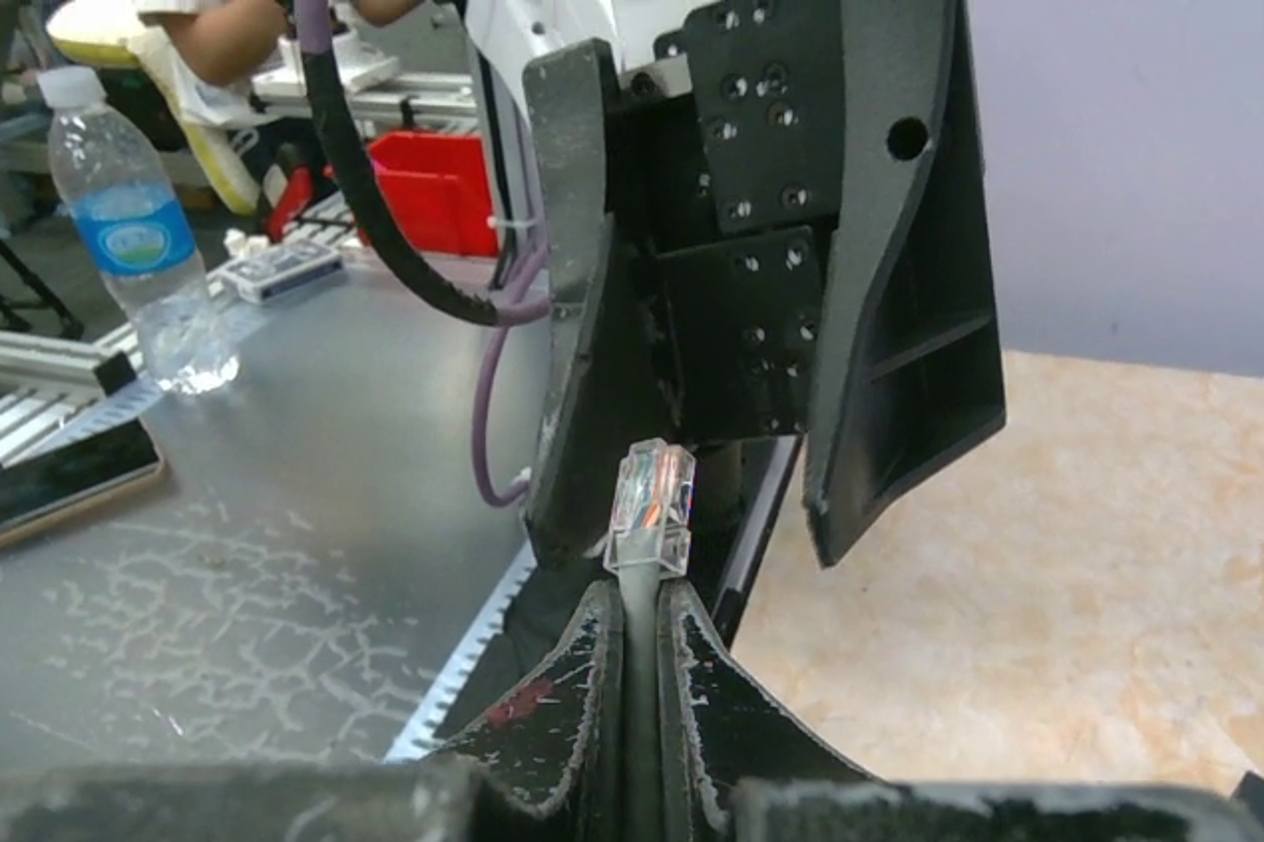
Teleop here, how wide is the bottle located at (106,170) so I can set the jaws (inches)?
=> Looks like 2.5 in.
